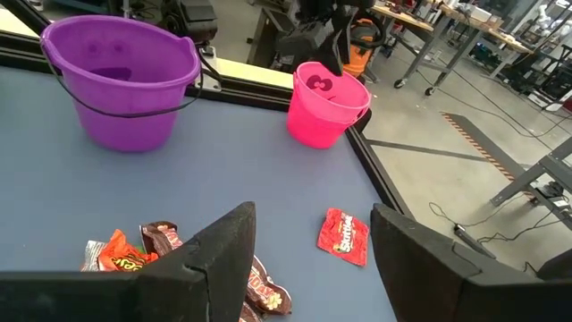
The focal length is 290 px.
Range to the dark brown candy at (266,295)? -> 30.8 centimetres from the camera.
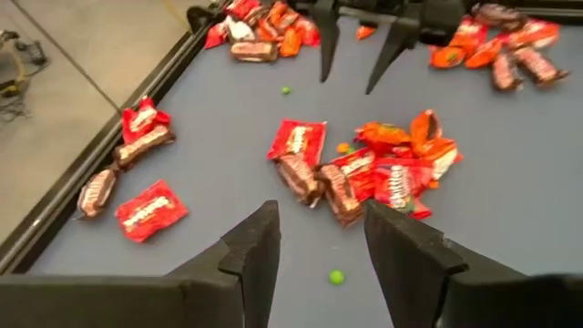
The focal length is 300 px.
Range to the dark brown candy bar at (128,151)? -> 44.2 centimetres from the camera.
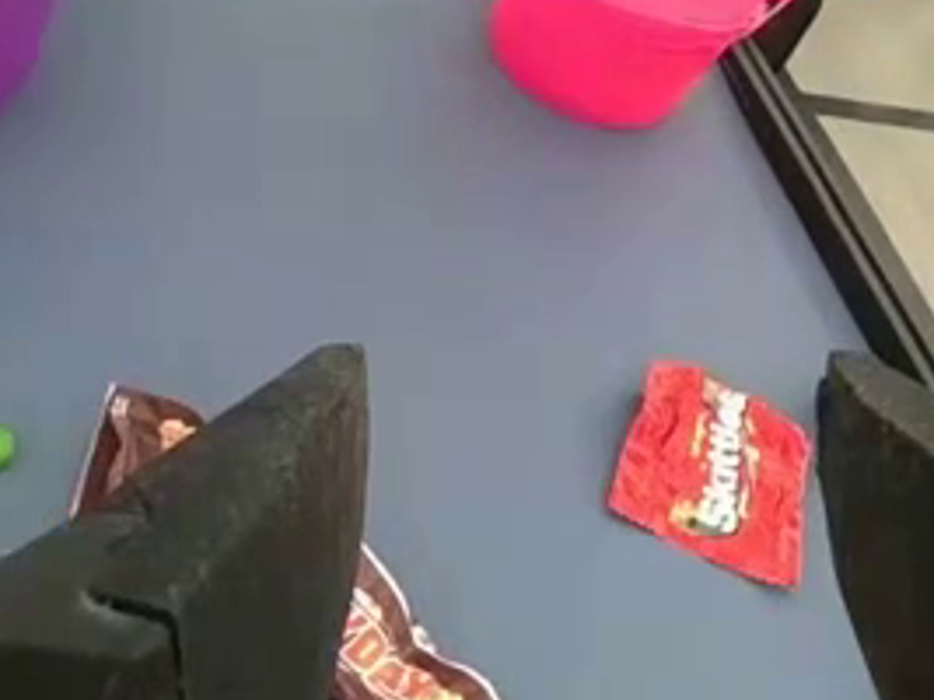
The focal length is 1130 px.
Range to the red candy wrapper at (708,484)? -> 41.8 centimetres from the camera.
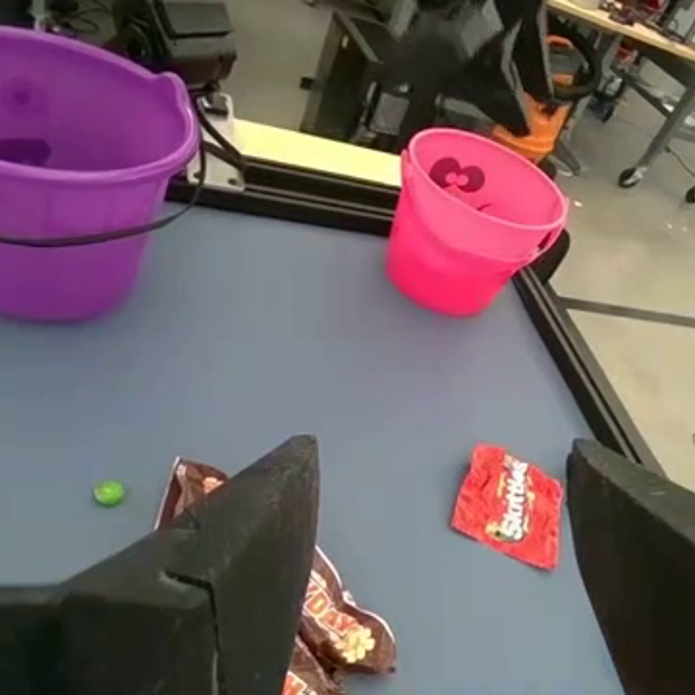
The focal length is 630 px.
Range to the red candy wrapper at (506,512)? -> 41.8 centimetres from the camera.
